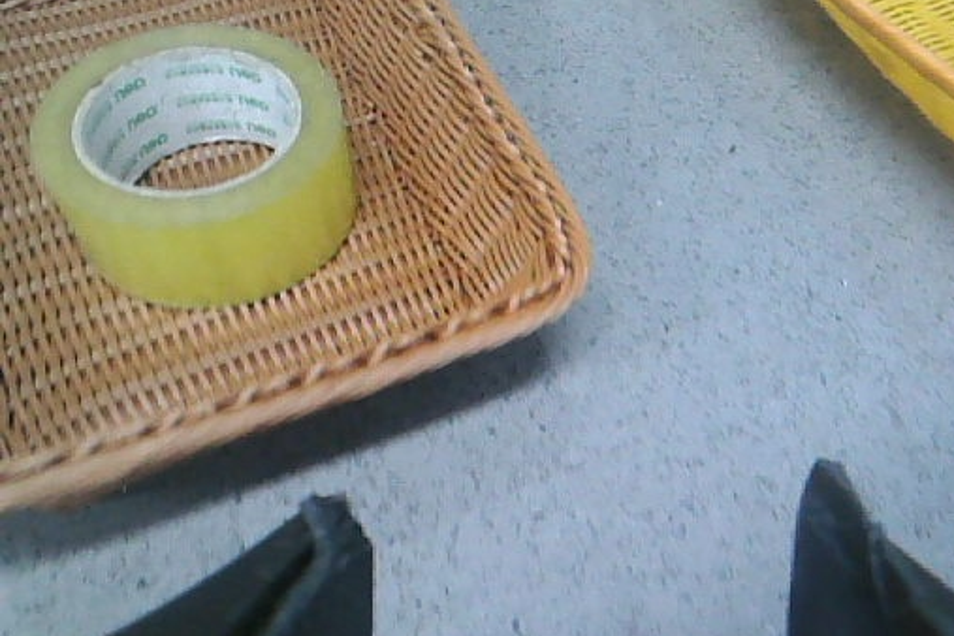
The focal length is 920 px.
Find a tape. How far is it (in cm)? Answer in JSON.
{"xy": [157, 93], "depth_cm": 37.4}
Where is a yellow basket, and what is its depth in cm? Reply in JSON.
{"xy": [917, 8], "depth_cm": 51.6}
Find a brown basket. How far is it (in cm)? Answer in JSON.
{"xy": [465, 253], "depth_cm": 38.0}
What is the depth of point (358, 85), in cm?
44.0
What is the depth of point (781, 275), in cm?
41.2
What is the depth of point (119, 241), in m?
0.33
